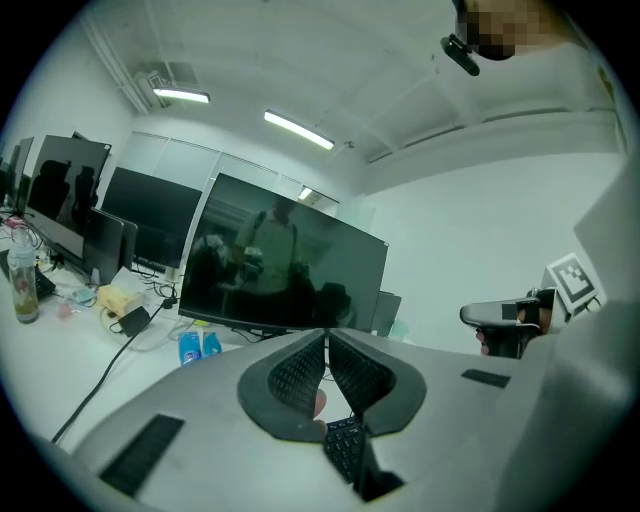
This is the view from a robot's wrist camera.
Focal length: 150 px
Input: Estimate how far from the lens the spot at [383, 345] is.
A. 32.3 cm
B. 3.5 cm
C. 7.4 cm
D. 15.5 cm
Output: C
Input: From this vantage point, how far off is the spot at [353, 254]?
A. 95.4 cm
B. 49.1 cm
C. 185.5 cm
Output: B
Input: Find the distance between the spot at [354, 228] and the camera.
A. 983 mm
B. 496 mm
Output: B
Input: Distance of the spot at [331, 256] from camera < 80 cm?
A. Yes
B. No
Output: A
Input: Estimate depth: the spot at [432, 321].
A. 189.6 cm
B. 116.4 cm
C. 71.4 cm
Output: B
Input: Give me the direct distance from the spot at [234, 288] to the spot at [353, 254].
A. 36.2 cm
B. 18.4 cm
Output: A
